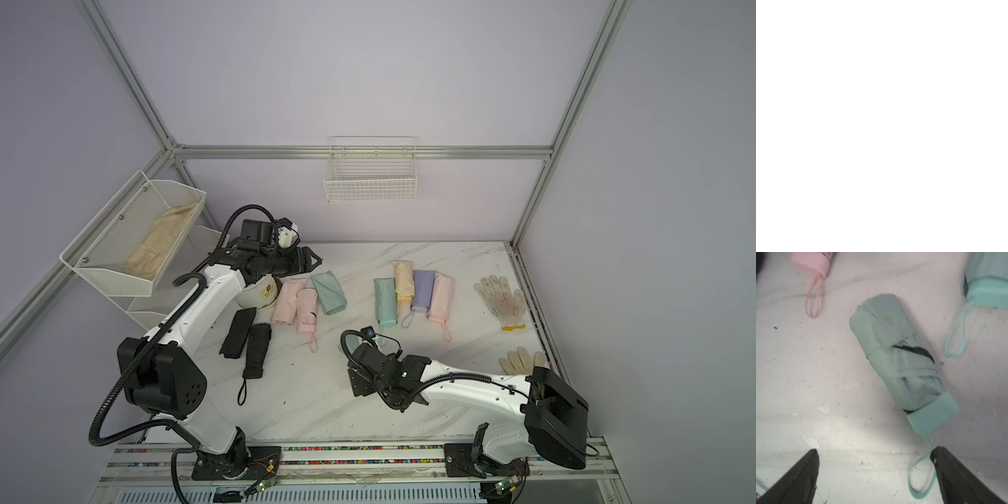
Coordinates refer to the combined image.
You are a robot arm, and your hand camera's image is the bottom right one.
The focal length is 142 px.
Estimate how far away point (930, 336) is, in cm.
19.4
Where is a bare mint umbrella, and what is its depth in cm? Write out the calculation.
Position in the image: (899, 356)
Edges: (866, 300), (939, 424)
Size in pixels = sqrt((939 - 866)^2 + (424 - 300)^2) = 144 px
Physical size: about 16.3 cm
Depth = focal length * physical size / size in pixels = 142 * 16.3 / 144 = 16.1 cm
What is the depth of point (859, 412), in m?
0.193
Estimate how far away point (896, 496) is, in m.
0.171
